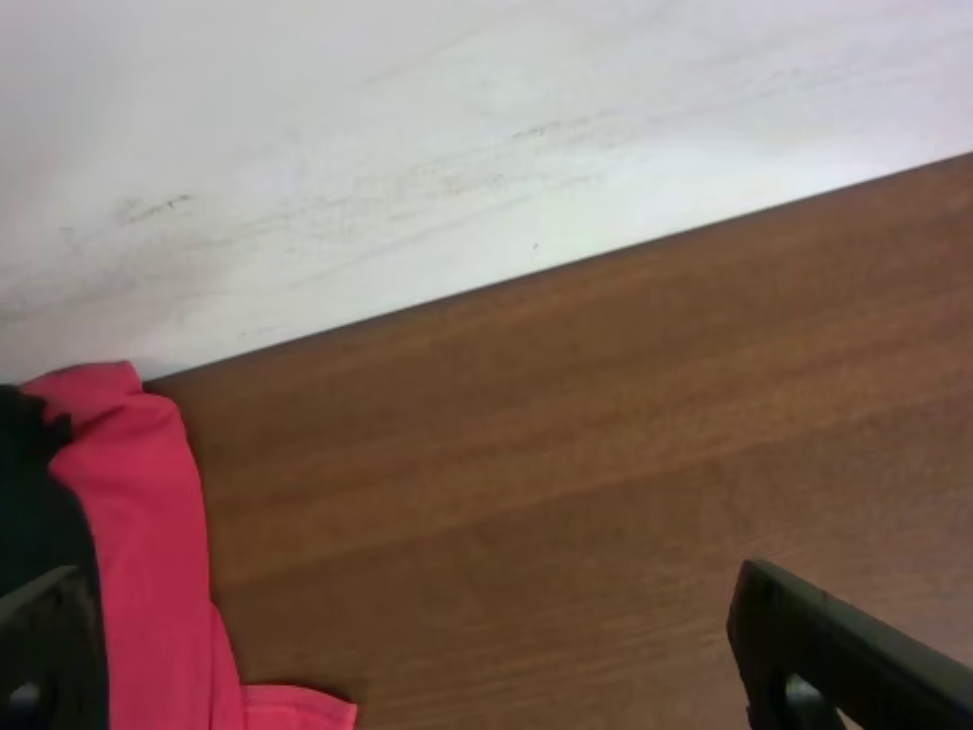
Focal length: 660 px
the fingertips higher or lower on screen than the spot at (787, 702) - higher
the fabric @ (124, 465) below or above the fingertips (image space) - above
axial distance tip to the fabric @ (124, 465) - 28 cm
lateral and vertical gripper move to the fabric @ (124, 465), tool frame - left: 19 cm, then down: 17 cm
